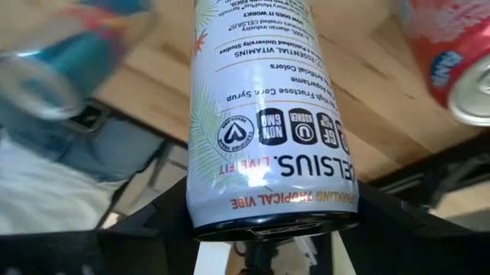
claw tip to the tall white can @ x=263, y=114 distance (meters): 0.046
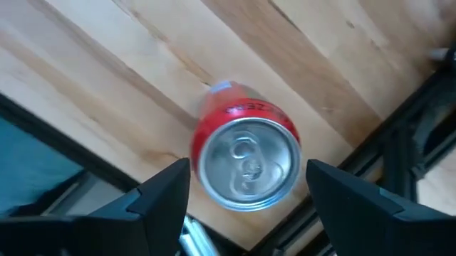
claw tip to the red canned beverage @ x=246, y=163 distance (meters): 0.012
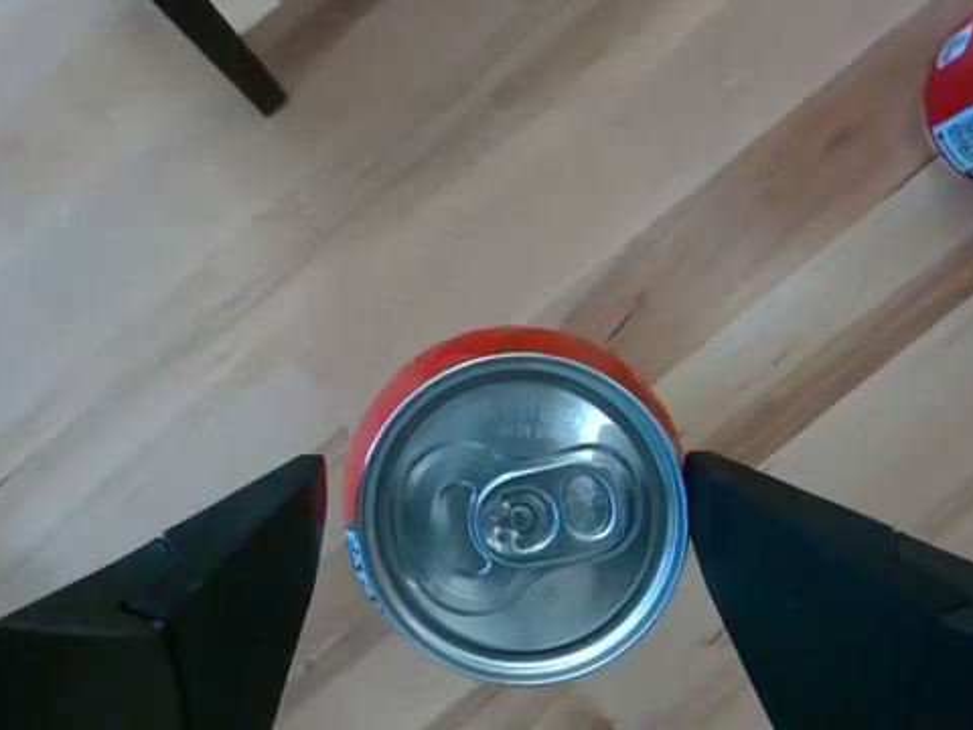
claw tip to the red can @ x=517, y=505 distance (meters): 0.006
